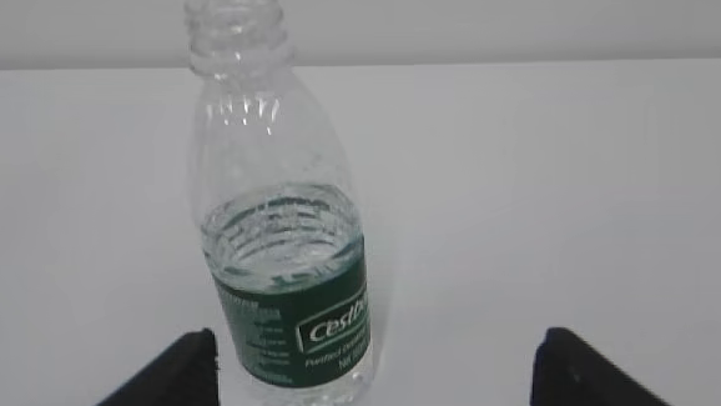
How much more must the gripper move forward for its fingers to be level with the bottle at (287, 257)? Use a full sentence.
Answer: Along the gripper's pointing direction, the bottle at (287, 257) lies ahead of the fingertips by 0.090 m.
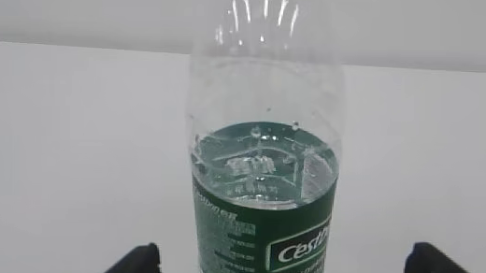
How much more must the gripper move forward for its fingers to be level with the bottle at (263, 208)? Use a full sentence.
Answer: Along the gripper's pointing direction, the bottle at (263, 208) lies ahead of the fingertips by 0.039 m.
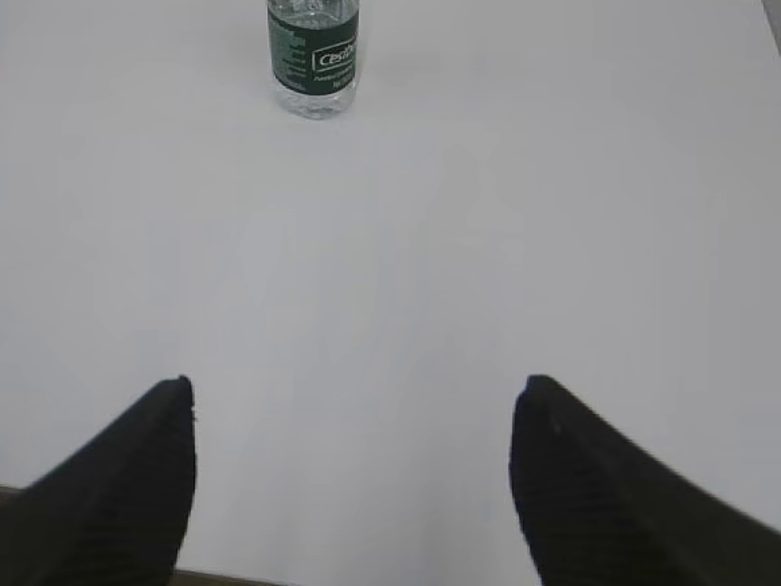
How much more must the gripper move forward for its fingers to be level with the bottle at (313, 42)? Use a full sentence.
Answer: Along the gripper's pointing direction, the bottle at (313, 42) lies ahead of the fingertips by 0.332 m.
